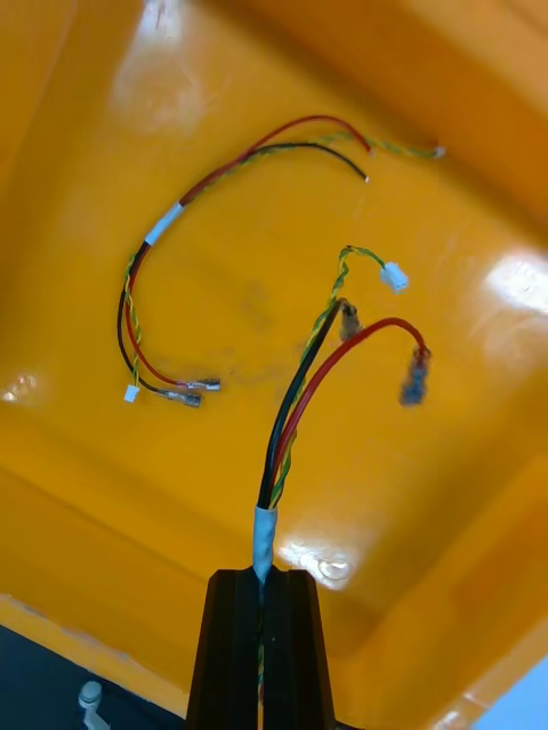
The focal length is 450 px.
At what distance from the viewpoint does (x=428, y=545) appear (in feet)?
0.85

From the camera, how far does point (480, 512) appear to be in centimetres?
24.9

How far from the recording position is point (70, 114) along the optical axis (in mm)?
200

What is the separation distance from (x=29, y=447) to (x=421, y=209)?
0.788 feet

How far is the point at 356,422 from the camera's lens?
9.33 inches

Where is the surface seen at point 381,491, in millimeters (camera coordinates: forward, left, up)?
(248, -65, -70)

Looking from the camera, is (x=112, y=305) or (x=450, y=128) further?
(x=112, y=305)

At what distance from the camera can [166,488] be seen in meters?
0.25

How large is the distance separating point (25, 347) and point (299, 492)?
0.544ft

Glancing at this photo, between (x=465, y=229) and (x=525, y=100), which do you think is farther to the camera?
(x=465, y=229)

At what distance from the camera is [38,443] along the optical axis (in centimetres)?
25.0

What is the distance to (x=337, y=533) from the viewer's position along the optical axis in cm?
25.8

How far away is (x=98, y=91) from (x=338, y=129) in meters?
0.11

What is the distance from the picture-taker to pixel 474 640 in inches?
8.51

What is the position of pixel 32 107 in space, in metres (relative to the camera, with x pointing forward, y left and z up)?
(0.199, 0.103, 0.115)

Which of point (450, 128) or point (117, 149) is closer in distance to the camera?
point (450, 128)

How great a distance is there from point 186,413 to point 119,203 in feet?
0.36

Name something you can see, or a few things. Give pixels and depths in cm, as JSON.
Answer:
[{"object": "yellow bin", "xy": [136, 512], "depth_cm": 26.0}]
